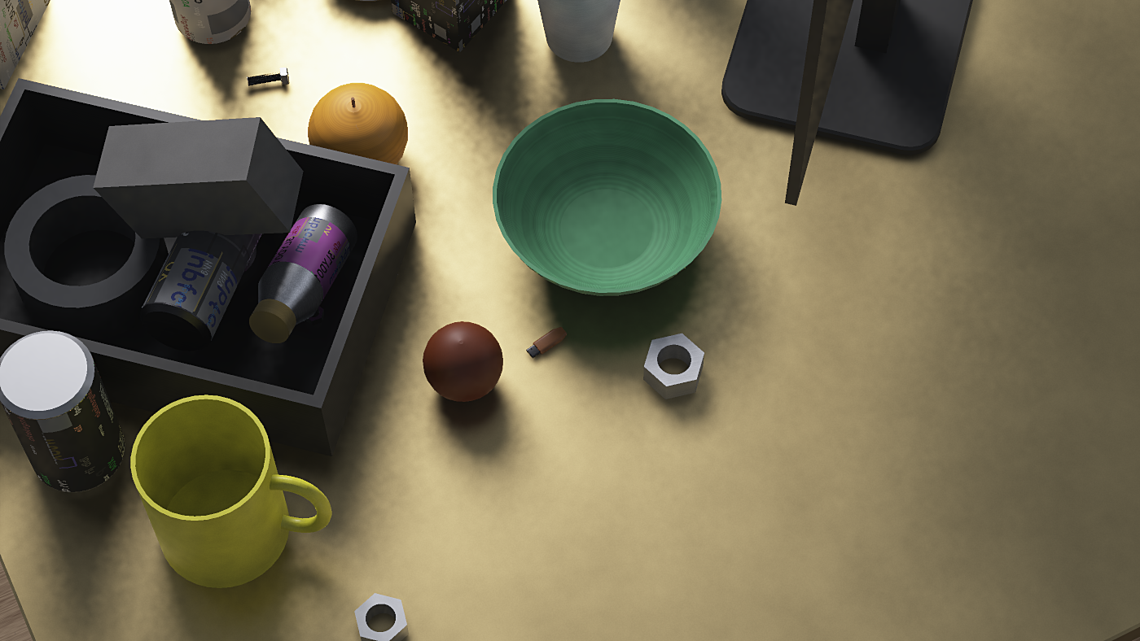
If you measured straight from the can seen at (195, 287) to the point at (202, 584) with a ruler, what would you get? The actual distance between the can seen at (195, 287) and the point at (202, 584) is close to 0.21 m.
For this image, determine the depth of the nut seen at (675, 351). The z-distance from the camera to the nut seen at (675, 351) is 1.63 m.
How far does the camera sit from the can seen at (195, 287)? The can seen at (195, 287) sits 1.59 m from the camera.
Give an estimate of the distance between the bottle seen at (302, 272) and the nut seen at (675, 351). The vector from the bottle seen at (302, 272) to the nut seen at (675, 351) has a length of 0.27 m.
what is distance of the point at (81, 593) to the camera The point at (81, 593) is at a depth of 1.56 m.
How far would I have to move to get from the point at (128, 281) to the point at (279, 294) in a straight line? Taking depth into account, the point at (128, 281) and the point at (279, 294) are 0.11 m apart.
